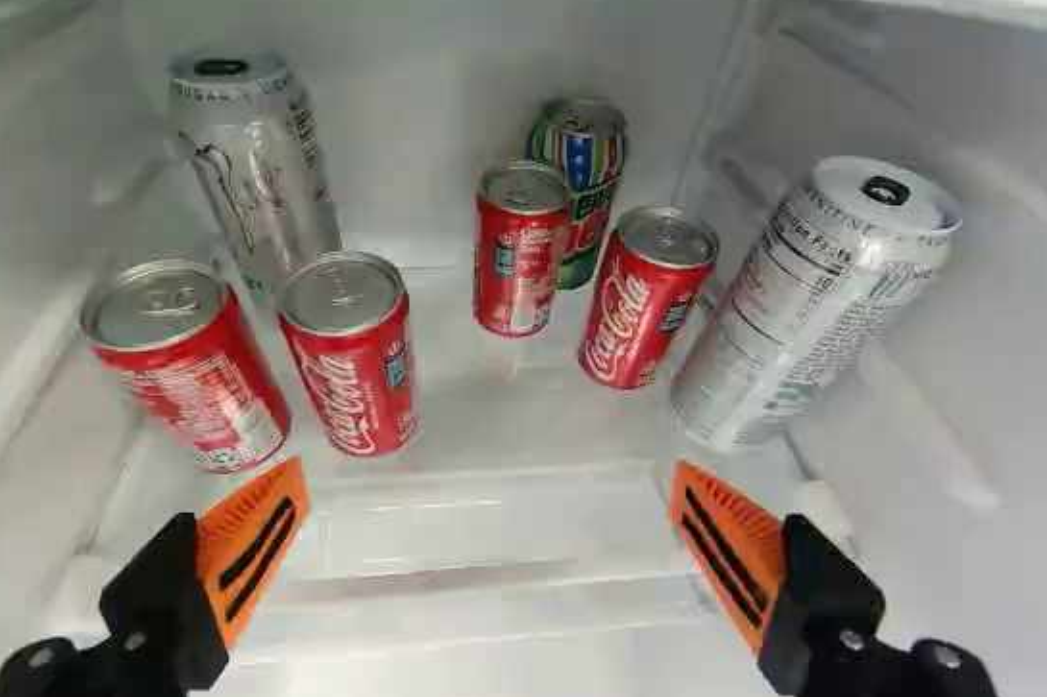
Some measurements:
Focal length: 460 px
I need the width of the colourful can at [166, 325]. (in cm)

6 centimeters.

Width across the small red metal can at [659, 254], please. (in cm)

5 centimeters.

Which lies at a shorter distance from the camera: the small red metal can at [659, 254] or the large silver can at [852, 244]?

The large silver can.

